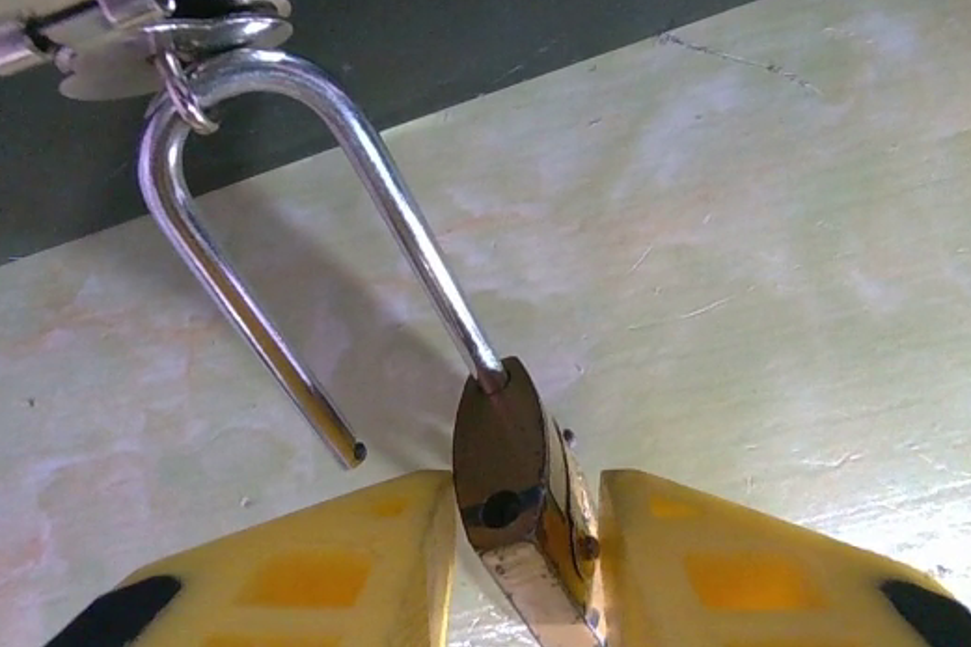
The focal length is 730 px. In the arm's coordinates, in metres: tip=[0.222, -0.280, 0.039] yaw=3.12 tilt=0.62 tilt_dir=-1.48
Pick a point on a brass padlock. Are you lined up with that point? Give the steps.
Brass padlock: pixel (520, 517)
Spot straight below the gripper: (524, 461)
Offset right in the picture ≈ 0.001 m
Offset up in the picture ≈ -0.004 m
Picture right, in the arm's axes = (cos(yaw), sin(yaw)) = (cos(3.12), sin(3.12)) = (-1.000, 0.022)
Picture up, in the arm's axes = (-sin(yaw), cos(yaw)) = (-0.022, -1.000)
Move = offset right × picture right + offset up × picture up = 0.001 × (-1.000, 0.022) + (-0.004) × (-0.022, -1.000) = (-0.001, 0.004) m
Goal = tip + move = (0.222, -0.280) + (-0.001, 0.004) = (0.221, -0.276) m
Distance to move = √((-0.001)² + 0.004²) = 0.004 m
Lined up (within 0.02 m)? 0.004 < 0.02, so yes
